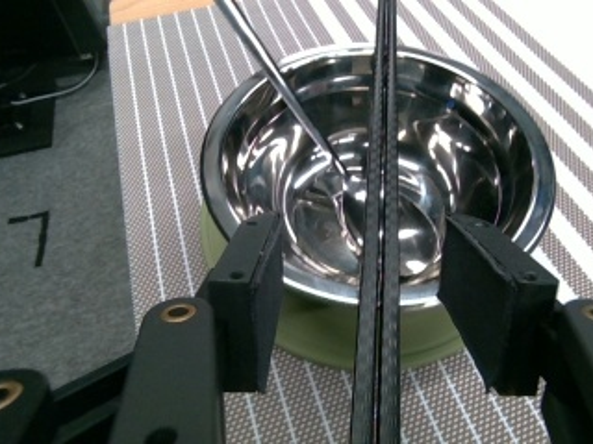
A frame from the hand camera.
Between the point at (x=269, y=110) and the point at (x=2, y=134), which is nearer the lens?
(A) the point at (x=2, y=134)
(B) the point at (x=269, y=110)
(B) the point at (x=269, y=110)
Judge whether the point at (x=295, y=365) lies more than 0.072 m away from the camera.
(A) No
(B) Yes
(B) Yes
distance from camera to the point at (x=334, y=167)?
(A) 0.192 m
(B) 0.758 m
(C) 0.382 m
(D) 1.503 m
(A) 0.192 m
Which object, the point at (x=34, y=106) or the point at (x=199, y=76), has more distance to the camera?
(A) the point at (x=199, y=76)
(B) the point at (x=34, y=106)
(B) the point at (x=34, y=106)
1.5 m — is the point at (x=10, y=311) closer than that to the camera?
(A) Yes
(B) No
(A) Yes
